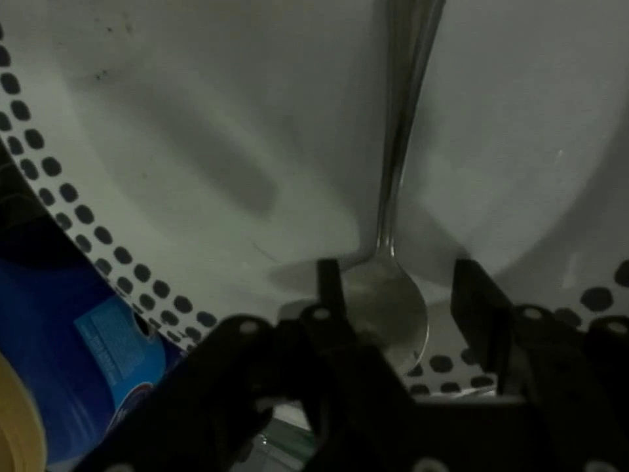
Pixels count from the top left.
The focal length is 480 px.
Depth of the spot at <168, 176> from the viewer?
approximately 0.208m
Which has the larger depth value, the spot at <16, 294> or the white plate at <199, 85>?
the spot at <16, 294>
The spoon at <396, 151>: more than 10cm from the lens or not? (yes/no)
yes
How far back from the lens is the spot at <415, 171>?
approximately 0.164m
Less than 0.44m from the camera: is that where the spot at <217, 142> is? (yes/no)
yes
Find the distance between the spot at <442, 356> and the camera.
approximately 0.190m
